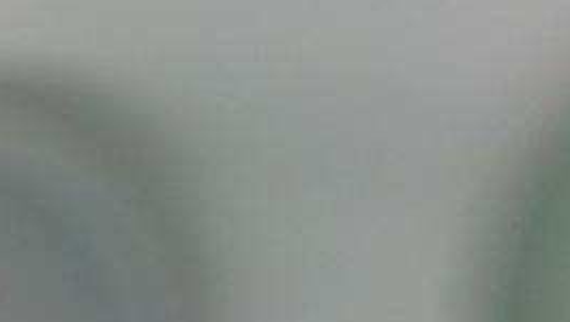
Is the spot at 121,22 out past 60 centimetres from the camera?
=> No.
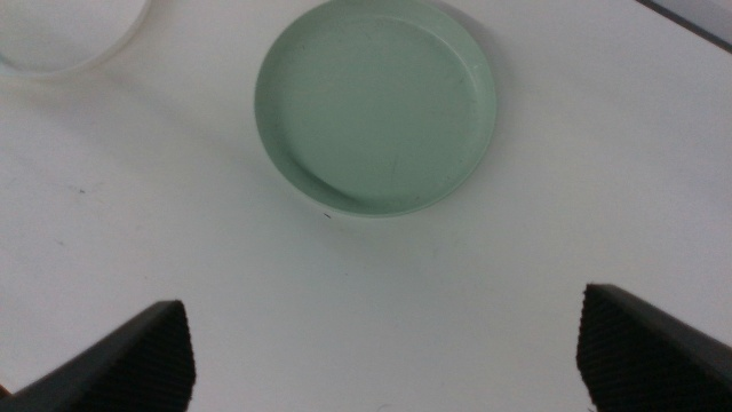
Is the spot at 702,121 out past 72 centimetres from the camera?
=> No.
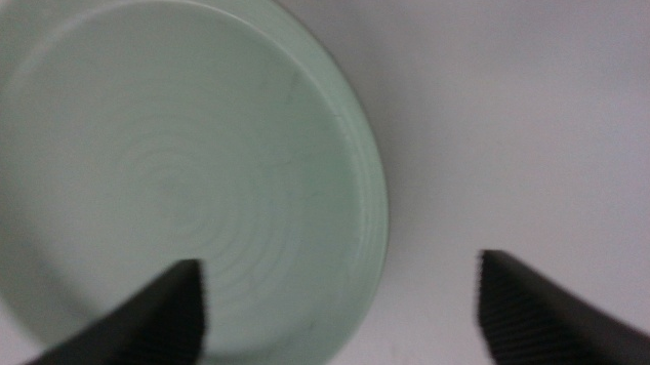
Is the spot at 549,195 out past 40 centimetres from the camera?
=> No.
